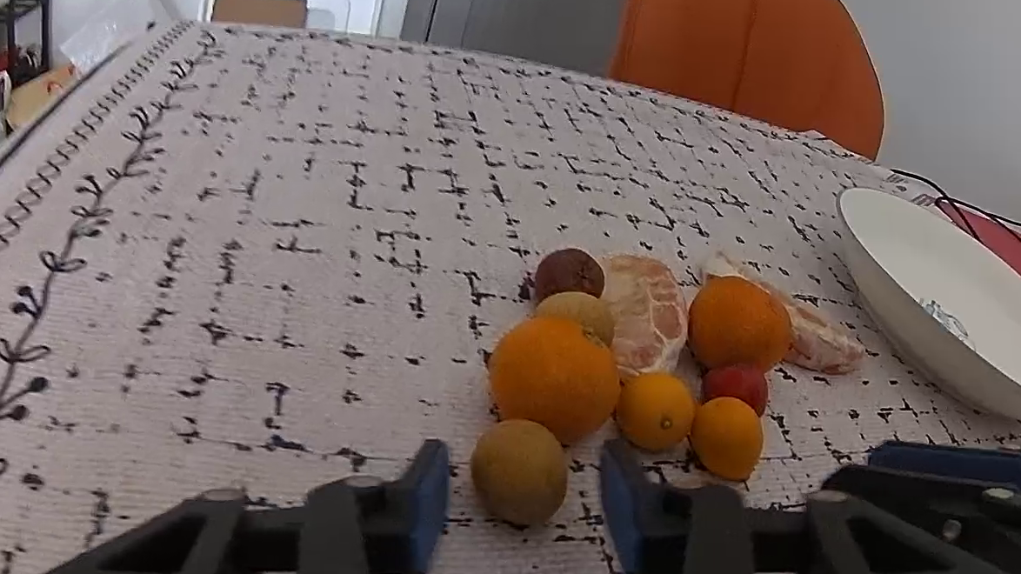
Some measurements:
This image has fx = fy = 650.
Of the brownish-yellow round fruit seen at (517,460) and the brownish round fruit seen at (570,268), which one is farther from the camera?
The brownish round fruit.
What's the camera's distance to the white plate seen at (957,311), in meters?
About 0.358 m.
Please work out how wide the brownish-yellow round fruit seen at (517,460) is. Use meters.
About 0.024 m.
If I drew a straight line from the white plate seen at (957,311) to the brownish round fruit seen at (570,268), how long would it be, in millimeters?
About 295 mm.
